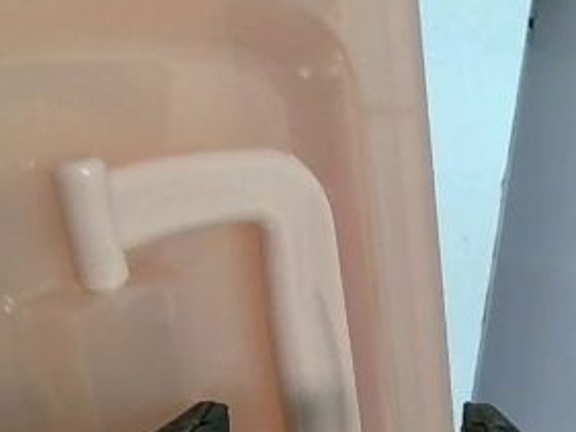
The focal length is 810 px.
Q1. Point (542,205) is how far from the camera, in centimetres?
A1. Around 65.1 centimetres.

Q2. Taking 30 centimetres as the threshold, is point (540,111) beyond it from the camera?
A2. yes

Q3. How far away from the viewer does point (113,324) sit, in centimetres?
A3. It's 18.4 centimetres away.

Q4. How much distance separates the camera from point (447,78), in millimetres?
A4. It's roughly 547 millimetres from the lens.

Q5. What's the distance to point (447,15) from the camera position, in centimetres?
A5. Roughly 54.2 centimetres.

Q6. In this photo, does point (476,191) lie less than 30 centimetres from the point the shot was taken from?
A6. no

